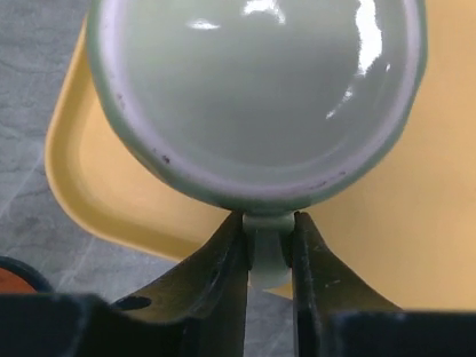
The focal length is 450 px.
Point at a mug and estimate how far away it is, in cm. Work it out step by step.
Position in the image: (255, 18)
Edge pixels: (96, 88), (417, 88)
Size in pixels = 417 - 96 = 321 px
True size ≈ 8.0 cm
Depth = focal length * true size / size in pixels = 450 * 8.0 / 321 = 11.2 cm
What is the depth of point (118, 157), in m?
0.183
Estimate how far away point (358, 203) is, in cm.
20.1
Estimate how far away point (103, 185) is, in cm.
18.4
